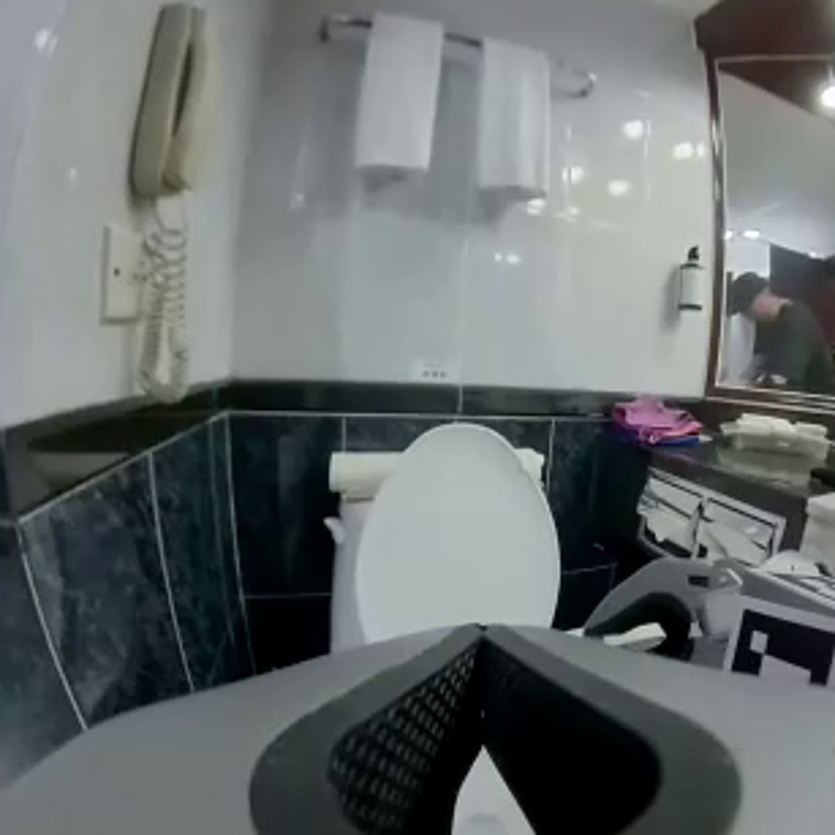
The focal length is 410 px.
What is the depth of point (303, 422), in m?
0.772
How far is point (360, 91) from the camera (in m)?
0.636
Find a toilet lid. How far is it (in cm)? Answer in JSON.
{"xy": [458, 542], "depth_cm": 67.2}
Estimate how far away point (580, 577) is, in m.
1.037
